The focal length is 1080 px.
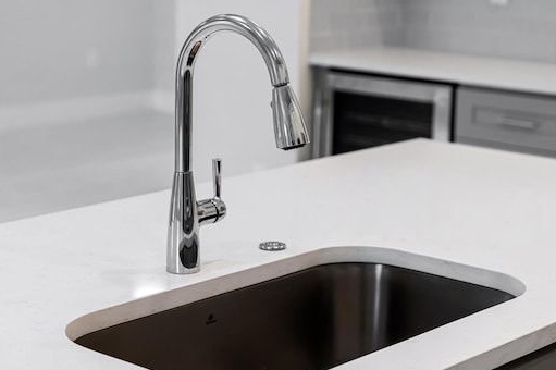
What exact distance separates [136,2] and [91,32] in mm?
220

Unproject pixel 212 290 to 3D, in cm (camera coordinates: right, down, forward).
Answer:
(-10, 16, 165)

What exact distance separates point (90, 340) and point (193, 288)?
191 millimetres

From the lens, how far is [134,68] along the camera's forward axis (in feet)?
12.5

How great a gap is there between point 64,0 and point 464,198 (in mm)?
1828

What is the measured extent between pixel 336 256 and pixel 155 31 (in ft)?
7.21

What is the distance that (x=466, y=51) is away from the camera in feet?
15.0

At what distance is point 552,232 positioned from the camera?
6.29 feet

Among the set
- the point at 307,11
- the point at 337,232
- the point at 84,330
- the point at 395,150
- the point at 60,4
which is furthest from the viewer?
the point at 307,11

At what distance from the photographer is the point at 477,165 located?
2440 mm

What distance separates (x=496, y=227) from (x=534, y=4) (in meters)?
2.59

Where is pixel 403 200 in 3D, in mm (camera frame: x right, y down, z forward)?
(248, 31, 2134)

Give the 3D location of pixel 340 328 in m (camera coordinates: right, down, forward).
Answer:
(0.11, 0.25, 1.85)

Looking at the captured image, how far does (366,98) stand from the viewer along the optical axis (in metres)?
4.15

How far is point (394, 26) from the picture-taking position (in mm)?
4732

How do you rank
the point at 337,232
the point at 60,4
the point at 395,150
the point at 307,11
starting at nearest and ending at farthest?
1. the point at 337,232
2. the point at 395,150
3. the point at 60,4
4. the point at 307,11

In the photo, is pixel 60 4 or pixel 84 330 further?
pixel 60 4

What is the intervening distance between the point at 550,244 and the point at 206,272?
601mm

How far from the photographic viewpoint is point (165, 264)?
5.58 feet

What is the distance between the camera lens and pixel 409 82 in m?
3.99

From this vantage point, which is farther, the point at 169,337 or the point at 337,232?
the point at 337,232

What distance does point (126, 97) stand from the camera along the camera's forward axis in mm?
3832

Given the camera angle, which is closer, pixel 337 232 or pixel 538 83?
pixel 337 232
